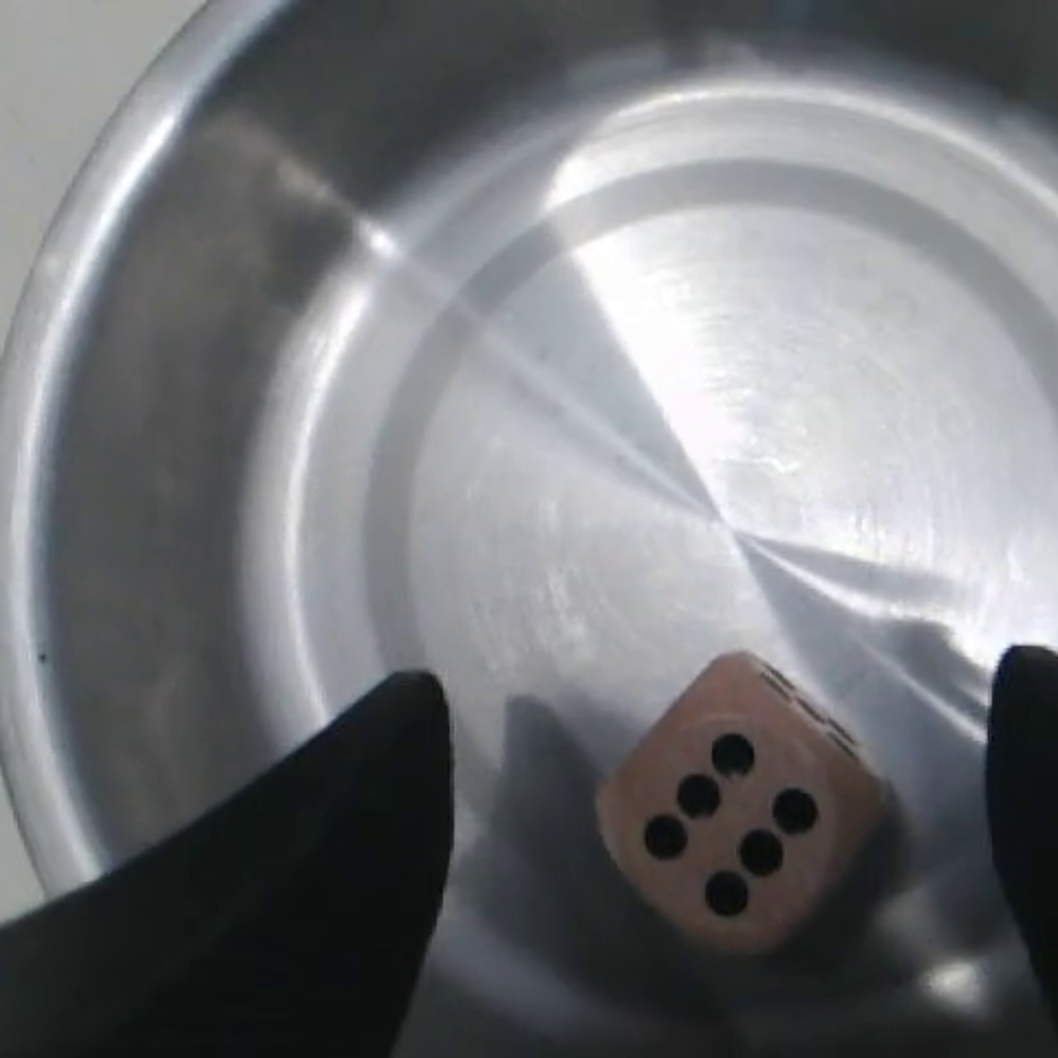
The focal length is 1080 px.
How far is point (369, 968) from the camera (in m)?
0.093
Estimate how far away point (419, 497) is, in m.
0.173
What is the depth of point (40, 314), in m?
0.137
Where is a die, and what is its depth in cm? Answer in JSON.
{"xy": [743, 805], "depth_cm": 13.3}
